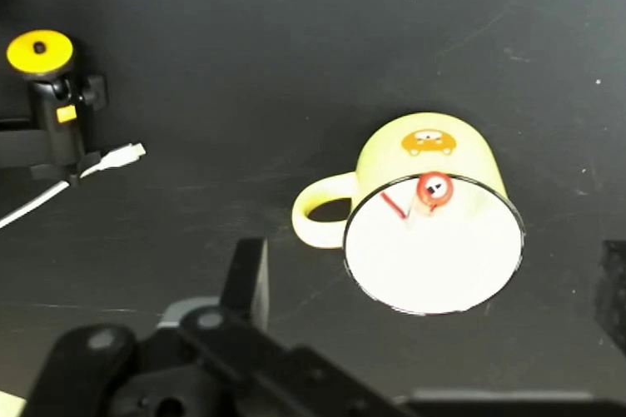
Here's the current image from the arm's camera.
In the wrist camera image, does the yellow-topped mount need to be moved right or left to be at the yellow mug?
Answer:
right
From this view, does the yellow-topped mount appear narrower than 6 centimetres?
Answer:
yes
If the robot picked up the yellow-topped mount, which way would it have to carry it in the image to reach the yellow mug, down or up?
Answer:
down
